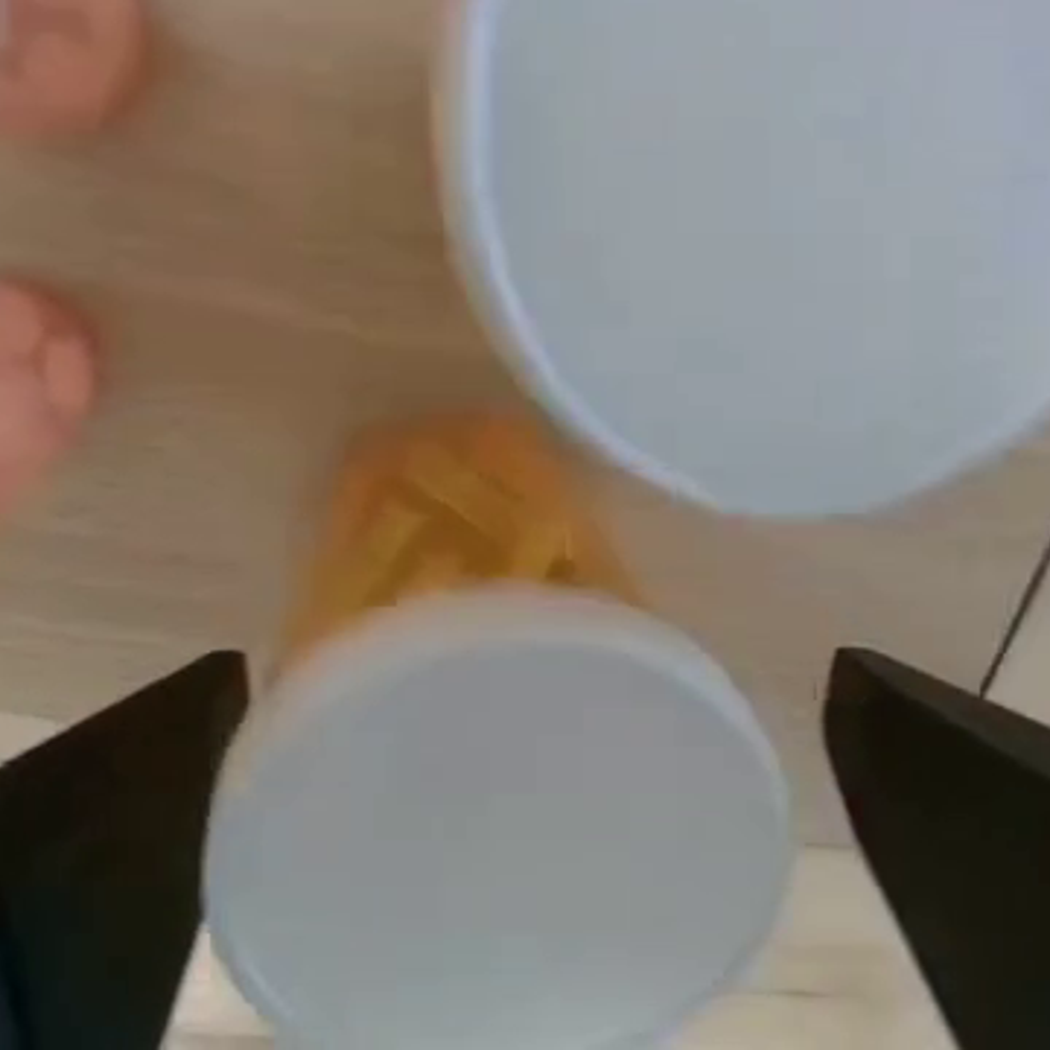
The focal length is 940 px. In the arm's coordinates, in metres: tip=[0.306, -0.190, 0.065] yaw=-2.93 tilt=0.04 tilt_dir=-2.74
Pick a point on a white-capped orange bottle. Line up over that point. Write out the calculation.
White-capped orange bottle: pixel (497, 788)
Spot straight below the gripper: (544, 690)
Gap right in the image ≈ -0.009 m
Gap up in the image ≈ 0.012 m (measured in the arm's xy plane; from this camera angle, the point appears below the landing spot)
Image right, in the arm's axes = (cos(yaw), sin(yaw)) = (cos(-2.93), sin(-2.93)) = (-0.978, -0.210)
Image up, in the arm's axes = (-sin(yaw), cos(yaw)) = (0.210, -0.978)
Move = gap right * image right + gap up * image up = -0.009 * (-0.978, -0.210) + 0.012 * (0.210, -0.978) = (0.011, -0.010) m
New position = tip + move = (0.306, -0.190) + (0.011, -0.010) = (0.317, -0.200) m
Distance to move = sqrt(0.011^2 + (-0.010)^2) = 0.015 m
Lined up before moving (within 0.02 m)? 0.015 < 0.02, so yes
